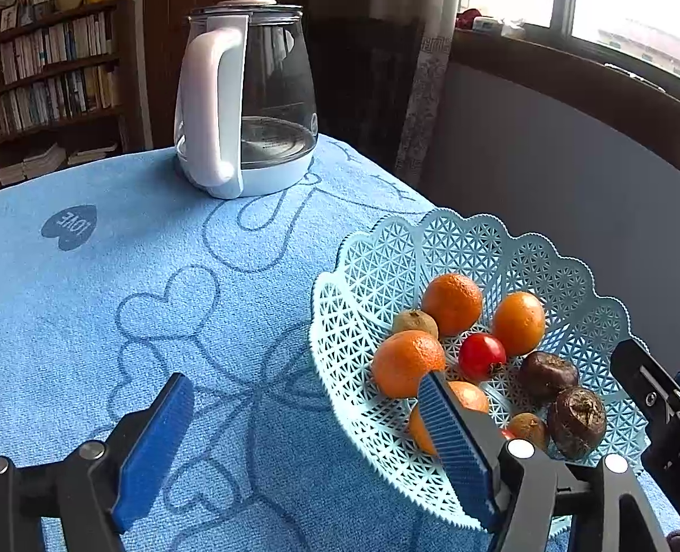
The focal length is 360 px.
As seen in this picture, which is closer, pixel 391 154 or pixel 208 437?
pixel 208 437

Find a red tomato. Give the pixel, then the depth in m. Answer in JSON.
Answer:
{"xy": [482, 355], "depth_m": 0.193}

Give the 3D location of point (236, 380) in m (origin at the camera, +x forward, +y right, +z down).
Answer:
(0.187, -0.056, 0.057)

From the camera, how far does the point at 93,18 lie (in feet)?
3.229

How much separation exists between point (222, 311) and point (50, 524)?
0.555 feet

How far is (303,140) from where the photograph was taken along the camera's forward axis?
13.33 inches

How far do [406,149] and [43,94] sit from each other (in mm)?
1621

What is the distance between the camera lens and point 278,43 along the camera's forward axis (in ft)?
0.921

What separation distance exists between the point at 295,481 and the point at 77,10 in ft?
5.839

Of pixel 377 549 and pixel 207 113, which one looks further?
pixel 207 113

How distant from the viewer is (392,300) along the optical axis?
9.13 inches

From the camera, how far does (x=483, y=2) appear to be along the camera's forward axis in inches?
33.49

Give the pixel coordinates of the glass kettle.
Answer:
(245, 99)

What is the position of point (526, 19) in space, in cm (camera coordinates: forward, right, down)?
(71.4, 53.9, -70.6)

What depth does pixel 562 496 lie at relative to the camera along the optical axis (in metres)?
0.060

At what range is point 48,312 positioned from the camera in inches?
7.58

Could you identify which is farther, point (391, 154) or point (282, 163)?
point (391, 154)

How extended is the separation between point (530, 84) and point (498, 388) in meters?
0.789

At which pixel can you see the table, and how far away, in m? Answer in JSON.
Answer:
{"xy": [75, 340], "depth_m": 0.182}

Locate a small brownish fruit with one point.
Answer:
(414, 323)

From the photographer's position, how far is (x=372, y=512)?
0.143 metres
